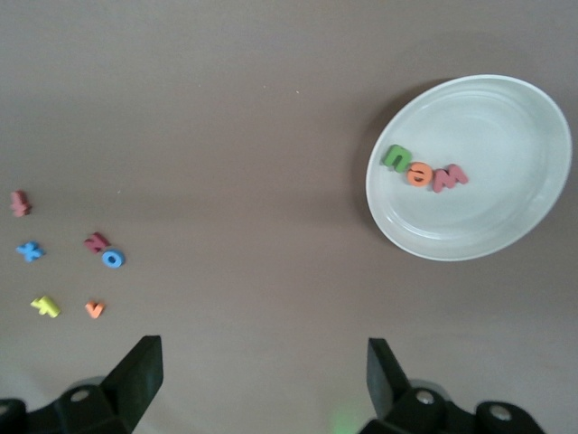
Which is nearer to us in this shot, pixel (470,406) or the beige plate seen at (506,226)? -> The beige plate seen at (506,226)
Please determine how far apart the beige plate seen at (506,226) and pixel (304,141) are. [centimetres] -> Approx. 24.3 centimetres
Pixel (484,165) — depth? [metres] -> Approx. 0.368 metres
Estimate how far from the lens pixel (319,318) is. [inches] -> Approx. 18.9 inches
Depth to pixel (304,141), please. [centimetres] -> Approx. 37.3 centimetres
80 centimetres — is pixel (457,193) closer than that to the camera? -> Yep
